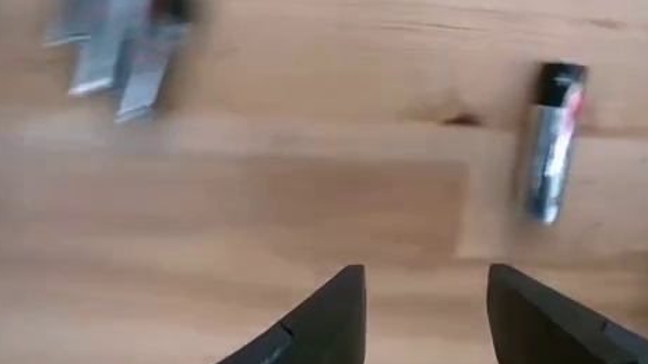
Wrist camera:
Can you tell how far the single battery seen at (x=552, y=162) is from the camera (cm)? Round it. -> 15
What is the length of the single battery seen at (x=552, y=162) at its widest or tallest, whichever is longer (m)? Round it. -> 0.05
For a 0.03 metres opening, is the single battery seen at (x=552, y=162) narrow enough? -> yes
